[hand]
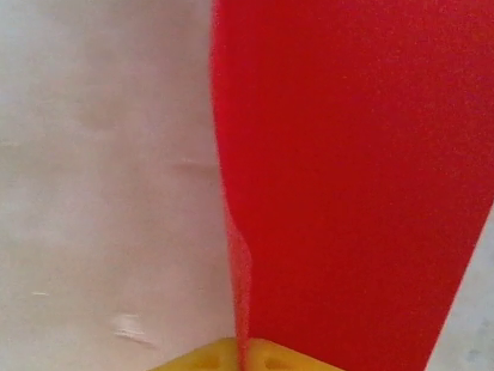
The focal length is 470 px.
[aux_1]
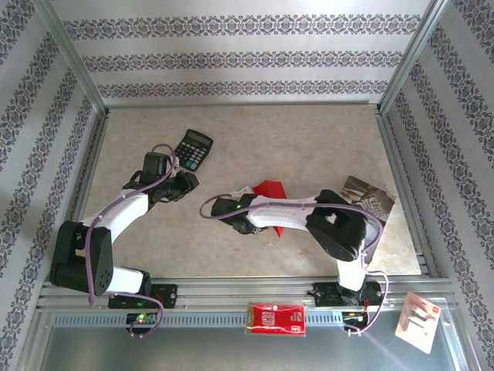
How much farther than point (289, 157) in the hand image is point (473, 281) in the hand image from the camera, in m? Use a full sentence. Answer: The extra depth of point (473, 281) in the hand image over point (289, 157) in the hand image is 0.098 metres.
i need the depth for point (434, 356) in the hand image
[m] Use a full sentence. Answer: Point (434, 356) in the hand image lies at roughly 0.196 metres from the camera.
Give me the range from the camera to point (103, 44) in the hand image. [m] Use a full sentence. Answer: Point (103, 44) in the hand image has a depth from the camera of 0.113 metres.
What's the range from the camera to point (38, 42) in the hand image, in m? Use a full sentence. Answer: The range from the camera to point (38, 42) in the hand image is 0.105 metres.
